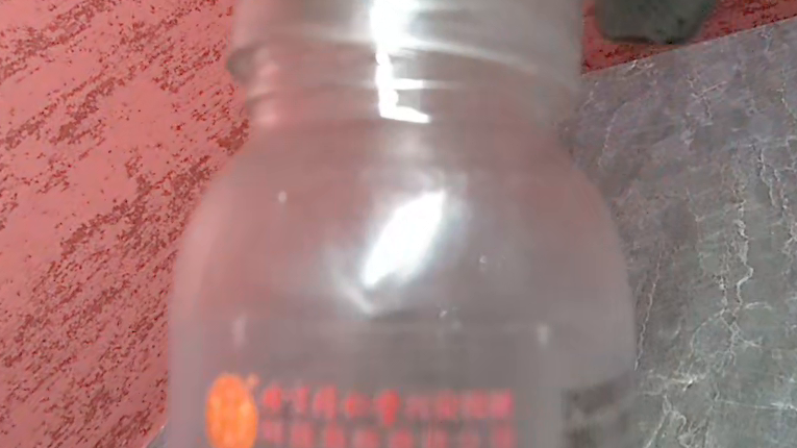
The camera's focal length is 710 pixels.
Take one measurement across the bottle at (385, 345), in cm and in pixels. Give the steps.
Real size ≈ 4.4 cm
Opposite edges: (171, 345), (632, 345)
Size in the image = 632 - 171 = 461 px
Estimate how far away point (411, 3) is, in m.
0.07
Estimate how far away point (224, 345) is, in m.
0.06
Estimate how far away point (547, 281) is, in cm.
6.2
